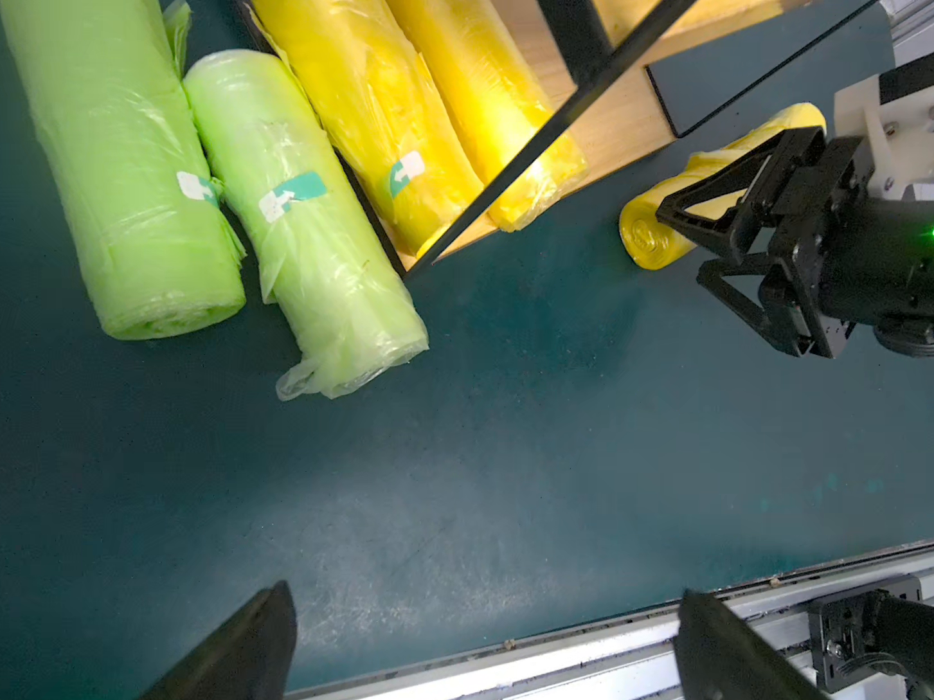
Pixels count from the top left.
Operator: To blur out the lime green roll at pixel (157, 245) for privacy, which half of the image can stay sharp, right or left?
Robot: right
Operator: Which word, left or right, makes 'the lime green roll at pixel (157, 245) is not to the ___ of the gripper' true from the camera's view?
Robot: right
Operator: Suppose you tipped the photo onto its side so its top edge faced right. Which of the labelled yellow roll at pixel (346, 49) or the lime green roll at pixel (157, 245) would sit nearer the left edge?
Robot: the lime green roll
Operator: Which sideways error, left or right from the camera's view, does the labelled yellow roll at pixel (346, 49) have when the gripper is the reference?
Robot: left
